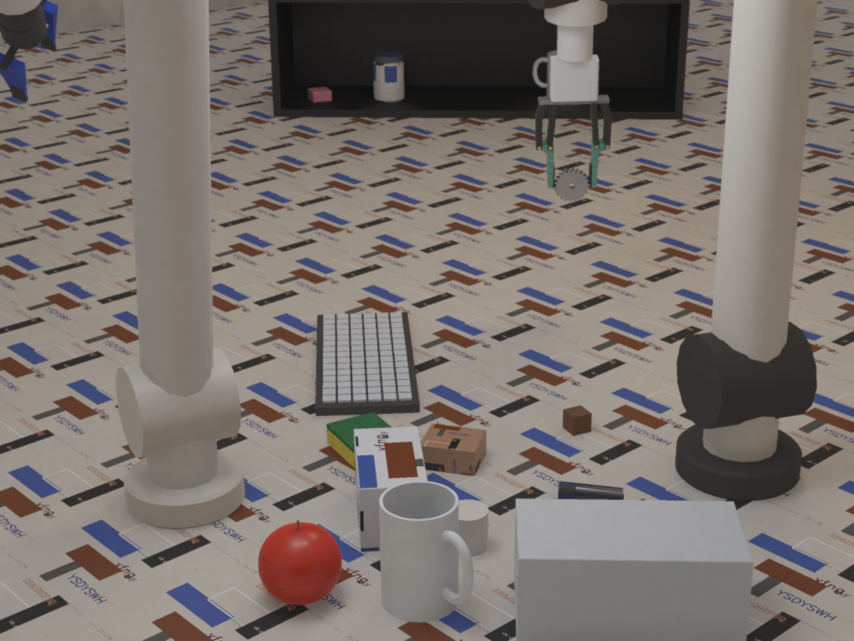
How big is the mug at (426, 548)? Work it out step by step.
Physical size ≈ 13.4 cm
Opposite edges: (425, 480), (428, 621)
Size in the image = √((428 − 425)² + (621 − 480)²) = 141 px
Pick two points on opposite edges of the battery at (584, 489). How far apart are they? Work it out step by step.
Physical size ≈ 7.0 cm
Opposite edges: (558, 489), (623, 491)
Size in the image = √((623 − 558)² + (491 − 489)²) = 65 px
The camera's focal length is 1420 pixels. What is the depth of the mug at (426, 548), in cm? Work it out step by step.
Depth = focal length × physical size ÷ size in the image = 1420 × 13.4 ÷ 141 = 135.0 cm
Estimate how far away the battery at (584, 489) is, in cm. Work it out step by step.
Depth = focal length × physical size ÷ size in the image = 1420 × 7.0 ÷ 65 = 152.9 cm
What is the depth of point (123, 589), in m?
1.410
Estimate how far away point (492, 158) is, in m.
2.810
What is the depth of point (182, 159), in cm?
134.3
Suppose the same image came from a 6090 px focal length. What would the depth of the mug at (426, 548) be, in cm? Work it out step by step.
Depth = focal length × physical size ÷ size in the image = 6090 × 13.4 ÷ 141 = 578.8 cm
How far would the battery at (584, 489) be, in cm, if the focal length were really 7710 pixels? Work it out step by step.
Depth = focal length × physical size ÷ size in the image = 7710 × 7.0 ÷ 65 = 830.3 cm
